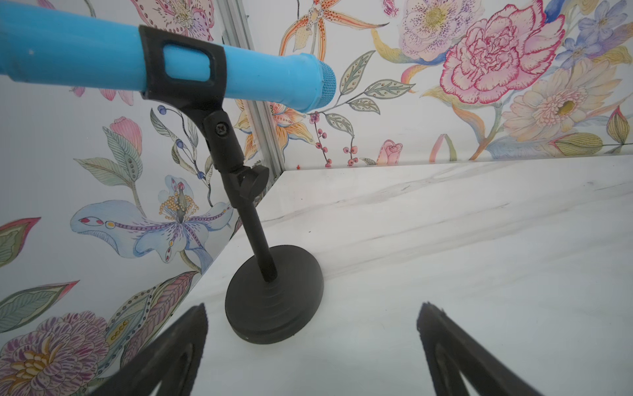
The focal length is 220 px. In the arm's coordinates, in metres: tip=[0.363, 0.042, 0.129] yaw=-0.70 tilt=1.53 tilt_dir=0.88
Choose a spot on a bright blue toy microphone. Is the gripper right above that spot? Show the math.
Bright blue toy microphone: at (240, 78)
Going straight down, the gripper lands: below the picture
Error right in the picture ≈ -0.036 m
Error up in the picture ≈ 0.122 m
Picture right, in the arm's axes = (cos(yaw), sin(yaw)) = (cos(-0.70), sin(-0.70)) = (0.765, -0.644)
Picture up, in the arm's axes = (-sin(yaw), cos(yaw)) = (0.644, 0.765)
Move = error right × picture right + error up × picture up = -0.036 × (0.765, -0.644) + 0.122 × (0.644, 0.765) = (0.051, 0.117) m
Target = tip + move = (0.363, 0.042) + (0.051, 0.117) = (0.414, 0.159) m
Distance to move = √(0.051² + 0.117²) = 0.128 m
Lined up (within 0.02 m)? 0.128 ≥ 0.02, so no
